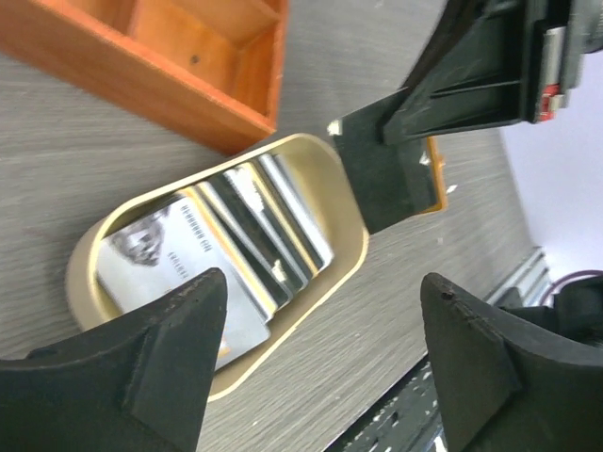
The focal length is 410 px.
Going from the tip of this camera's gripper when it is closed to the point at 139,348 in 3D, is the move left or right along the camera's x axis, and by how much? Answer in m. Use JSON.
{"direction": "left", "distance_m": 0.040}

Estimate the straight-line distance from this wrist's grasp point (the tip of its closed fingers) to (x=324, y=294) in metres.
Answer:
0.107

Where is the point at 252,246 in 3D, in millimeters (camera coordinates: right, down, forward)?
(-27, 11, 231)

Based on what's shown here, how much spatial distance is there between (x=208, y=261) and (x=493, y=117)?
6.93 inches

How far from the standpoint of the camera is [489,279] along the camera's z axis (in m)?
0.544

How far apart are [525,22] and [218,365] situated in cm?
23.2

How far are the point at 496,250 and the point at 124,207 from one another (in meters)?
0.547

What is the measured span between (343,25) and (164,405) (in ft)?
1.368

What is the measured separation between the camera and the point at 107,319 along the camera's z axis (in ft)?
0.551

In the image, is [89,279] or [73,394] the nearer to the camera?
[73,394]

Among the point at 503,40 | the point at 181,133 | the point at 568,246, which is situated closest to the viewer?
the point at 503,40

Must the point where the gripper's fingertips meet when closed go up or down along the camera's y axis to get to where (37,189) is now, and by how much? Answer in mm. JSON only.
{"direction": "up", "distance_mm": 36}

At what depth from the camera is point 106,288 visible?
192mm

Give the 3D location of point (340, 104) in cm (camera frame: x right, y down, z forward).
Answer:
(3.8, -11.6, 38.7)

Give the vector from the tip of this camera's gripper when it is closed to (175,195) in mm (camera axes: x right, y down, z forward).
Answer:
(-70, -34, 57)

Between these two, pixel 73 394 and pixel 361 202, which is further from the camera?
pixel 361 202

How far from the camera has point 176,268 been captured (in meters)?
0.200

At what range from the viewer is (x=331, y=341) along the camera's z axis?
310 mm

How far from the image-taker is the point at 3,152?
7.59 inches

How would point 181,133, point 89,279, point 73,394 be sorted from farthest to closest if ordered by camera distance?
point 181,133 → point 89,279 → point 73,394

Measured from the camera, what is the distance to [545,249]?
739 millimetres

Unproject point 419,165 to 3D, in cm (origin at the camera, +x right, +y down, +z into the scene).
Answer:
(7.3, -3.8, 24.8)

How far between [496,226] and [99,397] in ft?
2.075

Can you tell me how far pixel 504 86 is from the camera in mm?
220

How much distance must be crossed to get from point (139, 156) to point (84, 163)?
3.0 centimetres

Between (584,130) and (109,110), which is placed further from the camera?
(584,130)

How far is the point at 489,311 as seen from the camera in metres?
0.094
